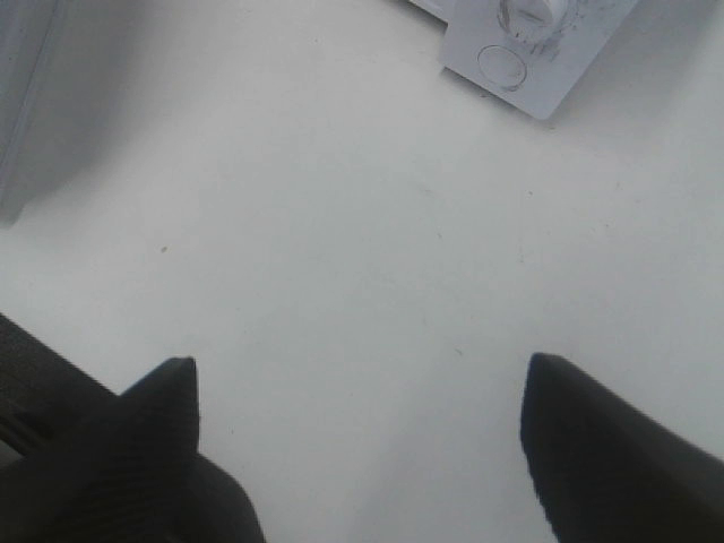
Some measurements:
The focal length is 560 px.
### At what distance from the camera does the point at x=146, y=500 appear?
approximately 0.093 m

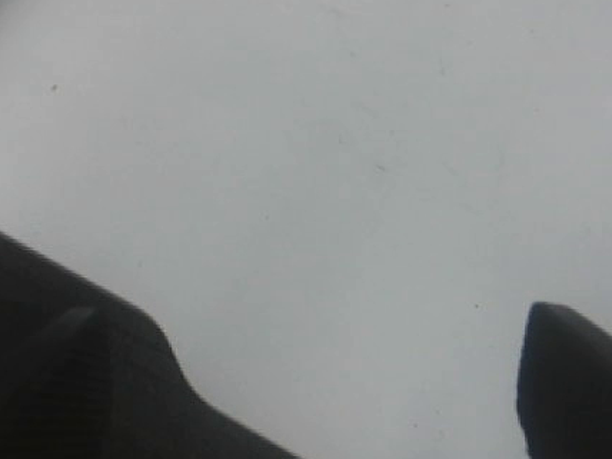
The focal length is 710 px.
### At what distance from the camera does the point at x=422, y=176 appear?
approximately 0.427 m

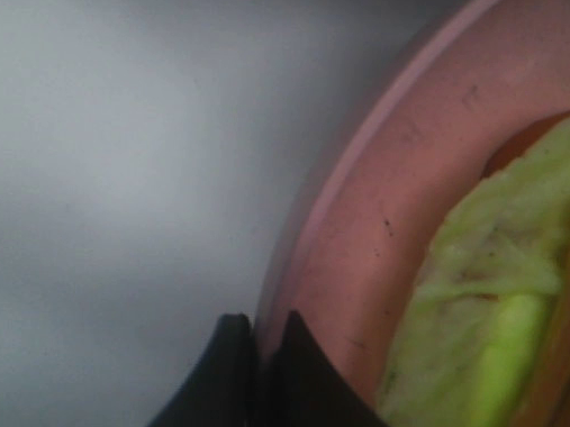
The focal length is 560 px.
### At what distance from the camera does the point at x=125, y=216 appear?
approximately 0.208 m

